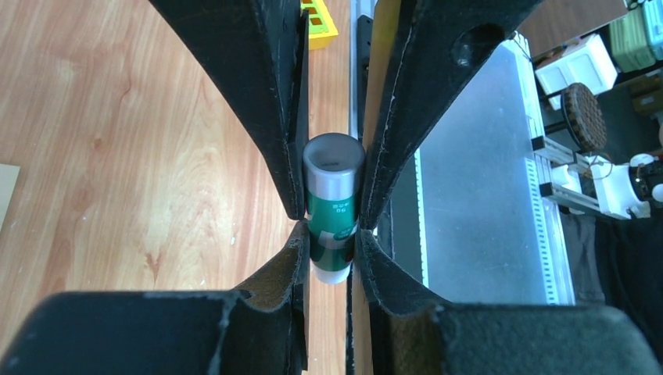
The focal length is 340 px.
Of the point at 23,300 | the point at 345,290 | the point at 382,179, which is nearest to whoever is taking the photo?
the point at 382,179

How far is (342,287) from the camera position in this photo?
0.387m

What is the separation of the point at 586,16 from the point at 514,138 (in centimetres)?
293.9

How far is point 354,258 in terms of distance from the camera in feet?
0.426

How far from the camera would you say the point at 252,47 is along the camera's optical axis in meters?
0.061

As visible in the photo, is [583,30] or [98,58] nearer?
[98,58]

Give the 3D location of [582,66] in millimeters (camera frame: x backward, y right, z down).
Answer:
(-2699, 1980, -1003)

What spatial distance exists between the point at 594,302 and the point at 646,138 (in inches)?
219.51

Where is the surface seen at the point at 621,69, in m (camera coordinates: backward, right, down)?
(-3.316, 2.820, -1.201)

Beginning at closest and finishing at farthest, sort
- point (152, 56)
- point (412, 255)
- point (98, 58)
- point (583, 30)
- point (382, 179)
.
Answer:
1. point (382, 179)
2. point (98, 58)
3. point (152, 56)
4. point (412, 255)
5. point (583, 30)

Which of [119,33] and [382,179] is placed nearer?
[382,179]

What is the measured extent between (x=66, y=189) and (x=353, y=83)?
351 millimetres

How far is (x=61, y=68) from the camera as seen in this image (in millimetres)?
278

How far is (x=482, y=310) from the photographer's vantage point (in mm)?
33

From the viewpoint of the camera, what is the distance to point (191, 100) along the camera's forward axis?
0.335 m

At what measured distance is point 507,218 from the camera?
62.5cm

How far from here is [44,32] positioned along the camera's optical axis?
278 millimetres

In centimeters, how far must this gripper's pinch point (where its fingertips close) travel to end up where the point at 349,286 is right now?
26.1

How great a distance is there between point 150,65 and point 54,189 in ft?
0.461

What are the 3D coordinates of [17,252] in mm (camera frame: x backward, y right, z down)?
(-238, -228, 44)

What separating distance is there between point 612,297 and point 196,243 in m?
0.978

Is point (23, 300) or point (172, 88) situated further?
point (172, 88)

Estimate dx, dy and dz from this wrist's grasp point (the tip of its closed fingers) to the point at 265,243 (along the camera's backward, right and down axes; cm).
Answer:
(-19.6, -7.2, 3.6)

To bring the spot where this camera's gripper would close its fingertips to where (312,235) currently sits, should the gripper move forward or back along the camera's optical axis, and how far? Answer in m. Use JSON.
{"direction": "back", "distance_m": 0.023}

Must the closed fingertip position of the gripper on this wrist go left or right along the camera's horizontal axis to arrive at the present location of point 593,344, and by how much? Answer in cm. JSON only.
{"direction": "right", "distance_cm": 2.5}

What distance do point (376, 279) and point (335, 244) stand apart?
0.135 feet

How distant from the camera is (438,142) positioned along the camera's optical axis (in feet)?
1.815
